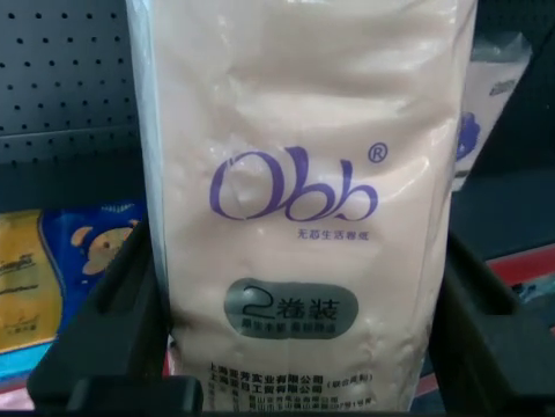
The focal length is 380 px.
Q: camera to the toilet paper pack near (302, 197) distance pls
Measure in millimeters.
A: 85 millimetres
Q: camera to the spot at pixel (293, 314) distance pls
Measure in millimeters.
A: 92 millimetres
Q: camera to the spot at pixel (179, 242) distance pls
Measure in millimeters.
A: 88 millimetres
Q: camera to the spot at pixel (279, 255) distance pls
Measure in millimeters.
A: 88 millimetres
